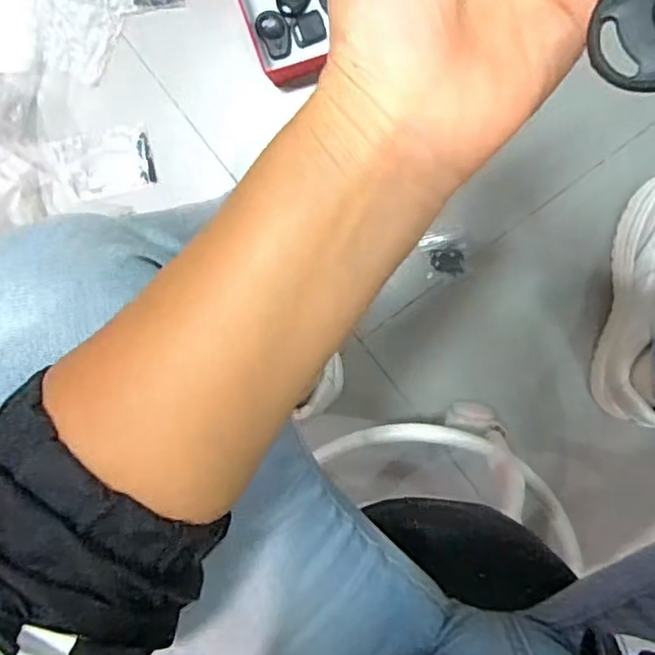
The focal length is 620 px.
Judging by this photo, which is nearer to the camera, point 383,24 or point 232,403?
point 383,24

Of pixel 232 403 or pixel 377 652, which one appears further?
pixel 377 652

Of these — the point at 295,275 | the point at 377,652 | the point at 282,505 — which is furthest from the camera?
the point at 377,652

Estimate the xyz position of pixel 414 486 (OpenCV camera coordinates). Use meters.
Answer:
(0.099, 0.174, 0.700)

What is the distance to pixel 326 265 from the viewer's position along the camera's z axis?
0.174m

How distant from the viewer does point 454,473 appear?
689 millimetres

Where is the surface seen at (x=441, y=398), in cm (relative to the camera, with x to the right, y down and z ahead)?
(12.7, 7.5, 67.9)

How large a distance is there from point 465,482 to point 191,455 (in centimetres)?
55.7

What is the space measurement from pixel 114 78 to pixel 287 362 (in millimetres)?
567

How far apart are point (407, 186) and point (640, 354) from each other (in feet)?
1.517

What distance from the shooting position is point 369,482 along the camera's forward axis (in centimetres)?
70.3

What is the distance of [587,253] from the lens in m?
0.632

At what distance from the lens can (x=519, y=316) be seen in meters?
0.657

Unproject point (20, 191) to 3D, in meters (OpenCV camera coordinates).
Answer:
(-0.322, -0.145, 0.654)

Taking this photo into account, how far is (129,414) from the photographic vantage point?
177 millimetres

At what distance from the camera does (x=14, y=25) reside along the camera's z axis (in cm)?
62.3

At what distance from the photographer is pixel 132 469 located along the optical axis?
0.581 ft

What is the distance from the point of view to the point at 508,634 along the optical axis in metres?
0.386

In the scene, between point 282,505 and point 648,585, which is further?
point 648,585

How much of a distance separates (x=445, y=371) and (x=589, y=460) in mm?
231

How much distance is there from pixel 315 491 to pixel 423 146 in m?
0.209

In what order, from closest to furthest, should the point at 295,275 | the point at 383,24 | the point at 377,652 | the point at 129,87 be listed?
1. the point at 383,24
2. the point at 295,275
3. the point at 377,652
4. the point at 129,87

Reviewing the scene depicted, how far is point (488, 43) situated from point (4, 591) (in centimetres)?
19.8
